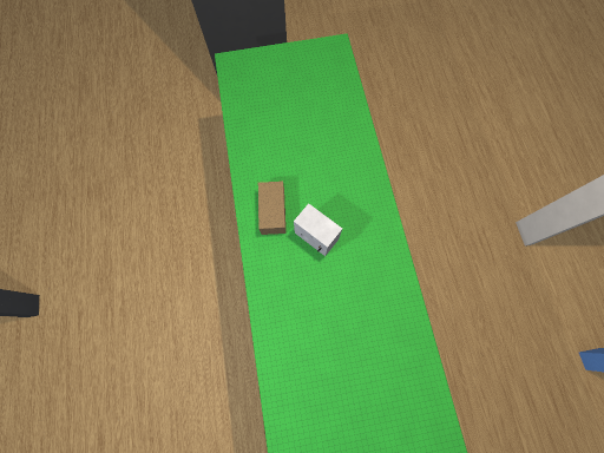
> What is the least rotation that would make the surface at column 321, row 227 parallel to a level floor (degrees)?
0 degrees
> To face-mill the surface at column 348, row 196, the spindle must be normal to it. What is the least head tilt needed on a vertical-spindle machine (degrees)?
0 degrees
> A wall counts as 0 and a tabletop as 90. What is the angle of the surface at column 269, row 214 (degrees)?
90 degrees
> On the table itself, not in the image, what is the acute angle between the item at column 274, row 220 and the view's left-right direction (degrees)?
87 degrees
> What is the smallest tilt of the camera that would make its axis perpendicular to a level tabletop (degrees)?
18 degrees
